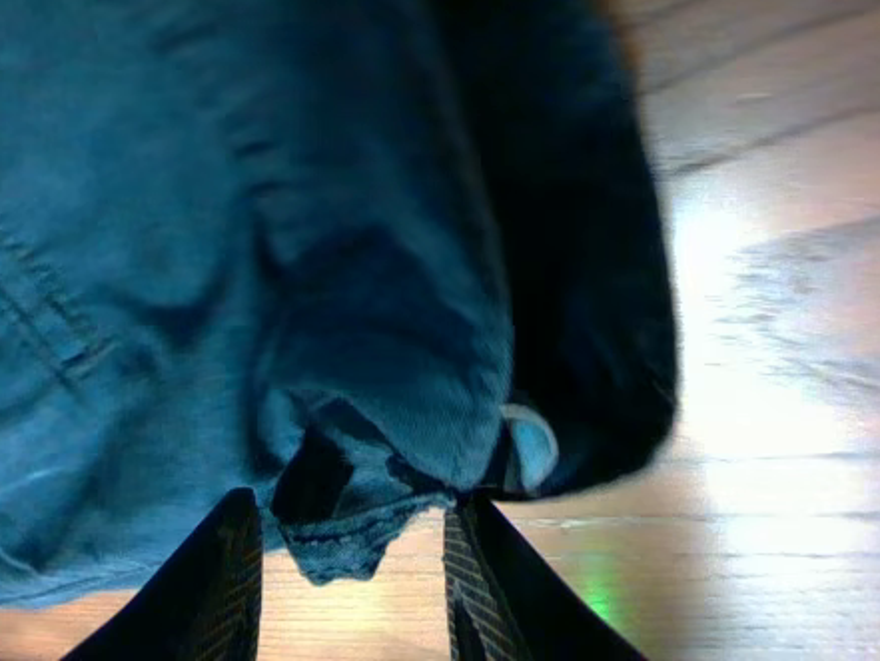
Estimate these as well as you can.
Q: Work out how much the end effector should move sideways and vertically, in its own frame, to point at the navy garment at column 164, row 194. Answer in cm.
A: 3.2 centimetres to the left, 4.1 centimetres up
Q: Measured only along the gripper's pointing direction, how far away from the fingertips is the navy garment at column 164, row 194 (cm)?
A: around 3.8 centimetres
